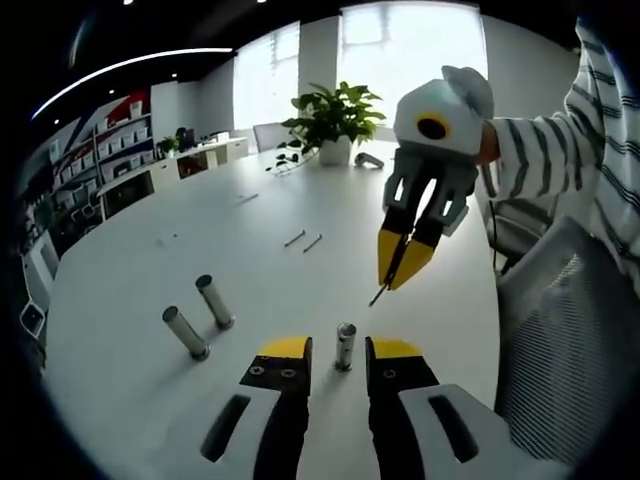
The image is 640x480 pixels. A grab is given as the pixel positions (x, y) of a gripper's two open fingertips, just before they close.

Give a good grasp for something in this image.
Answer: [[198, 310], [230, 293]]

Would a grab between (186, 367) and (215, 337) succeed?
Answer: No

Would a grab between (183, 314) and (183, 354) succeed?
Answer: Yes

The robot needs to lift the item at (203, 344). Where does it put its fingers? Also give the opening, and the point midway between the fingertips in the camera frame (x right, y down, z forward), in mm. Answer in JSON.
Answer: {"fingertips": [[171, 346], [199, 321]], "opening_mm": 42, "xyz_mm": [-145, 86, 153]}

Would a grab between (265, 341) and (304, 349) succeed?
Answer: No

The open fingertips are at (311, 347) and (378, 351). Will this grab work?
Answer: Yes

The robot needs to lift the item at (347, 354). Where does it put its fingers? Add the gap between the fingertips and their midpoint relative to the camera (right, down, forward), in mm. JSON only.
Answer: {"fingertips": [[323, 347], [366, 351]], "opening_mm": 35, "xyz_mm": [8, 85, 158]}

